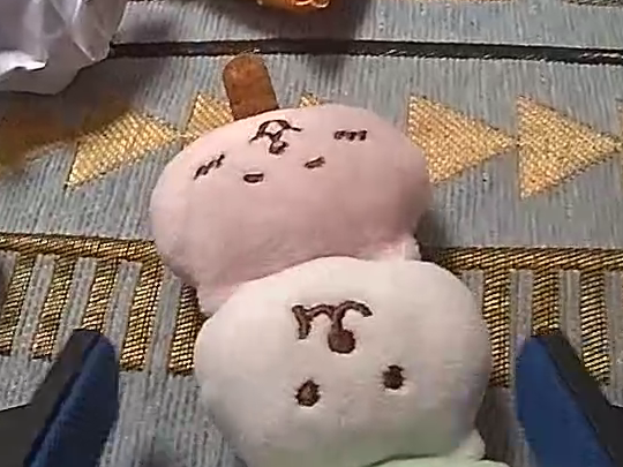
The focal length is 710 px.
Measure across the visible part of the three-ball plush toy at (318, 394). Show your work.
Physical size ≈ 4.5 cm
Endpoints: (211, 416), (489, 360)
Size in the image = √((489 - 211)² + (416 - 360)²) = 284 px
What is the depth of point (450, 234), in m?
0.148
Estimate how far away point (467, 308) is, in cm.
11.3
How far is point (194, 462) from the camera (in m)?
0.125
